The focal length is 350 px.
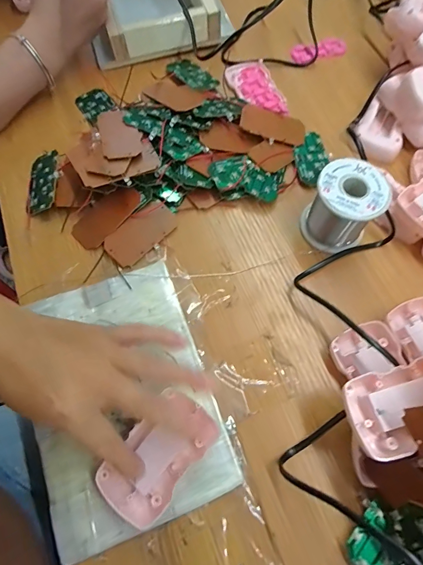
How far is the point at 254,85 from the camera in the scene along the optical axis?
42.4 cm

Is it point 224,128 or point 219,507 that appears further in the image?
point 224,128

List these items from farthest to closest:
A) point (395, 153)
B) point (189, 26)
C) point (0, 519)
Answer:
point (189, 26) > point (395, 153) > point (0, 519)

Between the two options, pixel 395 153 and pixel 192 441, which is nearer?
pixel 192 441

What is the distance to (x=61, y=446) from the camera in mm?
273

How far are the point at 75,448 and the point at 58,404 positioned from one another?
8.8 centimetres

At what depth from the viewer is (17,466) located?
1.210 ft

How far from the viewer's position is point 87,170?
13.10 inches

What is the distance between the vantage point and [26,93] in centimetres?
39.7

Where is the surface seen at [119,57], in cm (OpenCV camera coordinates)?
(-11.3, -27.8, 43.4)

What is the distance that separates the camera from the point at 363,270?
0.341 metres

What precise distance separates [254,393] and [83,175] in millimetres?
252

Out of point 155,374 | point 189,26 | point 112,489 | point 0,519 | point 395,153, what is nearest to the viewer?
point 155,374

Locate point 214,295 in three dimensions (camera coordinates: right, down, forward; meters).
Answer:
(0.002, 0.012, 0.328)

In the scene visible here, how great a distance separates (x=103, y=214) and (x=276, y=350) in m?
0.213

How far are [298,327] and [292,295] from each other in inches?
1.43

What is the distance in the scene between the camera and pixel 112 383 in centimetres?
22.1

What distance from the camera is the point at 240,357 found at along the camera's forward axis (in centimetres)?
30.7

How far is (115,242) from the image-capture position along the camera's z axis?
342 millimetres

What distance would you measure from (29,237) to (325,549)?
371 millimetres

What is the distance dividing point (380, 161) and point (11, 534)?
50.2 centimetres

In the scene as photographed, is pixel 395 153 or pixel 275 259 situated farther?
pixel 395 153

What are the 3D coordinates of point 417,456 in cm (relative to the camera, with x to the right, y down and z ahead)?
(13.4, 11.3, 22.9)
